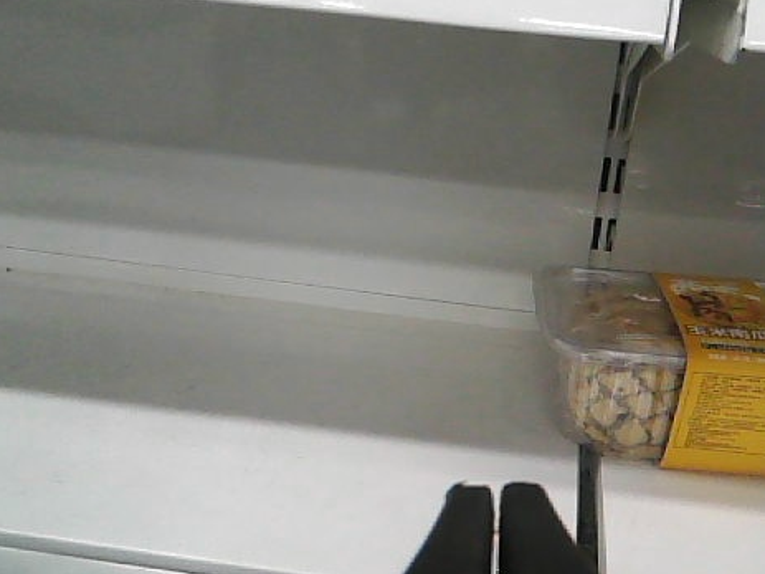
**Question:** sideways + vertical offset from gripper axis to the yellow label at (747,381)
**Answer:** right by 15.3 centimetres / down by 12.4 centimetres

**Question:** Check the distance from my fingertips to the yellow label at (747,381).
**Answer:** around 39.0 centimetres

